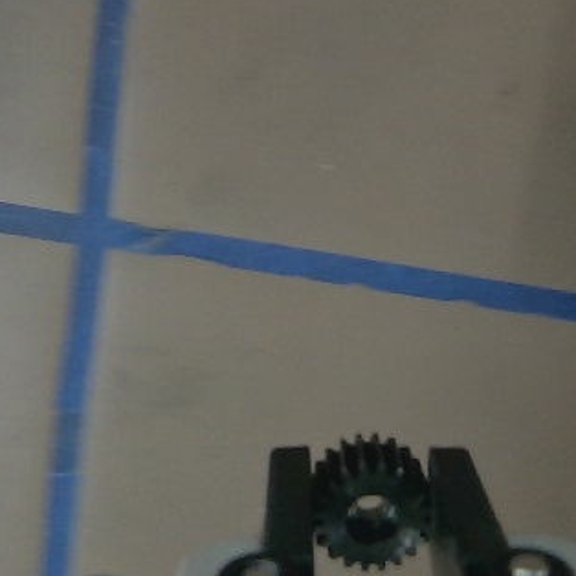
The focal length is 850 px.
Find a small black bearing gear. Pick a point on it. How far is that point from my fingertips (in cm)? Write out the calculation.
Where the fingertips would meet: pixel (369, 501), depth ≈ 16.0 cm
Small black bearing gear: pixel (369, 488), depth ≈ 15.4 cm
Ahead = object depth - fingertip depth = 15.4 - 16.0 = -0.6 cm
Right of the fingertips ≈ 0.0 cm
Down from the fingertips ≈ -0.5 cm
Distance = √(ahead² + right² + down²) = √((-0.6)² + 0.0² + (-0.5)²) = 0.8 cm
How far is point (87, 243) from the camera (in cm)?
27.3
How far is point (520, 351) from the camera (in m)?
0.286
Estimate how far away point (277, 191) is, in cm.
27.3
